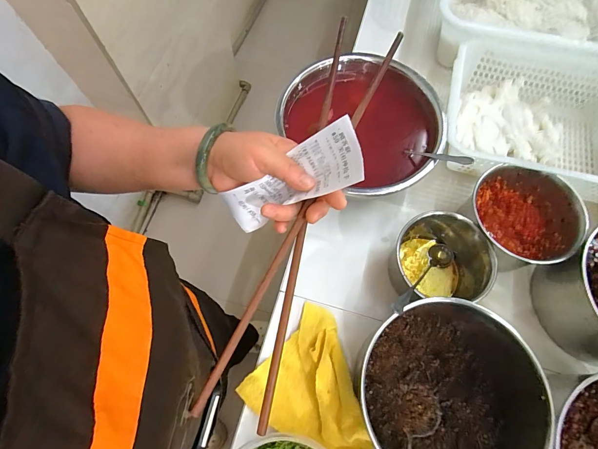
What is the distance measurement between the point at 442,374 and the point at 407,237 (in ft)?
0.70

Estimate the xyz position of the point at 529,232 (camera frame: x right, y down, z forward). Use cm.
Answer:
(38.8, 1.3, 56.1)

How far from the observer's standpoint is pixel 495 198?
23.18 inches

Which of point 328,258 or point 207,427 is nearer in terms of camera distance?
point 207,427

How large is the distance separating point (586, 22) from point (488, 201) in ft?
1.55

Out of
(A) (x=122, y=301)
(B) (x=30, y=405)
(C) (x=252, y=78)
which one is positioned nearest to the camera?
(B) (x=30, y=405)

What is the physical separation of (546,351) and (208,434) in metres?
0.51

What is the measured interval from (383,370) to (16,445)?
0.41 meters

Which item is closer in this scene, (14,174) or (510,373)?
(14,174)

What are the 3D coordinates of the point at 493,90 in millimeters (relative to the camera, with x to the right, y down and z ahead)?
(395, -271, 674)

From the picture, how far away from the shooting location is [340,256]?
0.58m

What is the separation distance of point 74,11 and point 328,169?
27.64 inches

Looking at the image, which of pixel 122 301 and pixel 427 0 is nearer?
pixel 122 301

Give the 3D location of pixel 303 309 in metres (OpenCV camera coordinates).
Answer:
(0.007, 0.137, 0.534)

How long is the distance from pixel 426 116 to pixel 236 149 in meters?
0.42

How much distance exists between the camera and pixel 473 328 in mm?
499

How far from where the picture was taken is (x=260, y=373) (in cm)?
49.2

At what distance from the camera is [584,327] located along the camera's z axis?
1.550 ft

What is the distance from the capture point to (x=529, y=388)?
1.491 ft

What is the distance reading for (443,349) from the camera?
1.625 feet

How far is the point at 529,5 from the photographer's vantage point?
2.321ft

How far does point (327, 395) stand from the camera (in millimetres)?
455

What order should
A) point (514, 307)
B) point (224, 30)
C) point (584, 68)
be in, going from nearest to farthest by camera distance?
point (514, 307) → point (584, 68) → point (224, 30)
